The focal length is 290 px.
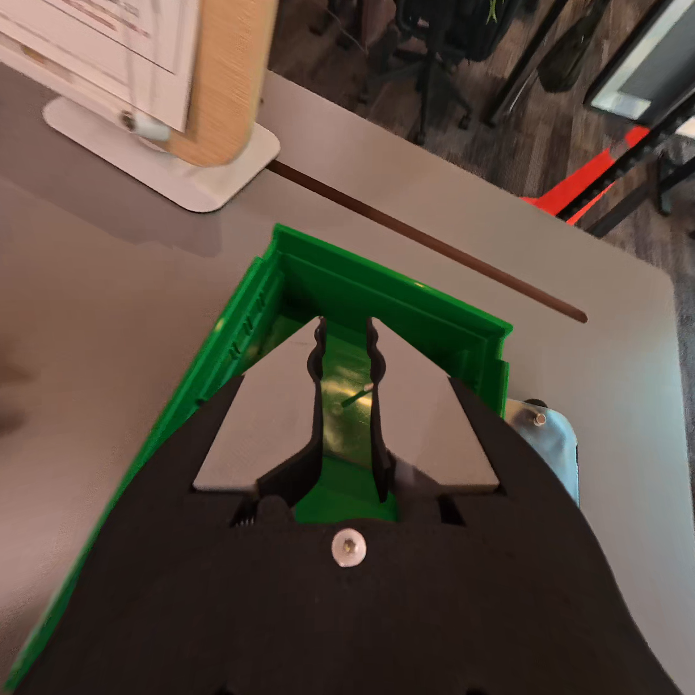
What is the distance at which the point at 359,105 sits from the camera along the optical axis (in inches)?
63.17

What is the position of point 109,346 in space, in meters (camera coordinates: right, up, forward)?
(-0.218, 0.001, 0.268)

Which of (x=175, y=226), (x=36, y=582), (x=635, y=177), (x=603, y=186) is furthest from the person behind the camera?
(x=635, y=177)

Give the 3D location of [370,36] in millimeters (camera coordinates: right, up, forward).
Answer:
(136, 1872, 1757)

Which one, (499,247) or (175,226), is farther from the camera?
(499,247)

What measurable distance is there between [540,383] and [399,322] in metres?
0.209

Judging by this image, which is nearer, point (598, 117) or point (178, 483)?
point (178, 483)

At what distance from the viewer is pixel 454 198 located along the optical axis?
1.413 ft

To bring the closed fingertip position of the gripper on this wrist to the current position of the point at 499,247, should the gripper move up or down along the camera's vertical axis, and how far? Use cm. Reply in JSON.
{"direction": "up", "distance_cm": 12.9}

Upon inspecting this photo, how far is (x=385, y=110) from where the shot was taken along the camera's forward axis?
1633 mm

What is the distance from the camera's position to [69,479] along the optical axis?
22.9 cm

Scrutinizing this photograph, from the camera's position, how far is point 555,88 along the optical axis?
1.494 m

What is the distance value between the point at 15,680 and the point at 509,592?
215 mm

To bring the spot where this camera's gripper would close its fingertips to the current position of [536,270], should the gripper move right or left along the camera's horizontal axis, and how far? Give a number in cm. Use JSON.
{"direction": "right", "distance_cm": 27.1}

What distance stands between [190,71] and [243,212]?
0.501 ft

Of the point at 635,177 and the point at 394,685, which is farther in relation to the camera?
the point at 635,177

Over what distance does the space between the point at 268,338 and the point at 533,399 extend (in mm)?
296

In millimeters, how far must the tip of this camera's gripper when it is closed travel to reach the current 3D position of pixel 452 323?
145

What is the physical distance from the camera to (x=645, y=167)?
208.7 cm

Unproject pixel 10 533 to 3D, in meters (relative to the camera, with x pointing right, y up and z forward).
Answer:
(-0.245, -0.135, 0.212)

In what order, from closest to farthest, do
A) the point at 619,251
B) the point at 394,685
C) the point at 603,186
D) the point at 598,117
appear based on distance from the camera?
the point at 394,685
the point at 619,251
the point at 603,186
the point at 598,117

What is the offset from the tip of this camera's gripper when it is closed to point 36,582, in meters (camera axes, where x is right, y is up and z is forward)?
(-0.220, -0.181, 0.053)

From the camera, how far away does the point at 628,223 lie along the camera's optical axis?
5.873 feet

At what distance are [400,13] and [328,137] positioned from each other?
1.446 m

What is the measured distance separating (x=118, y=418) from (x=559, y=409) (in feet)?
1.511

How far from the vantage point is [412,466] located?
0.220 ft

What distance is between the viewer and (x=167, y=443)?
0.072 m
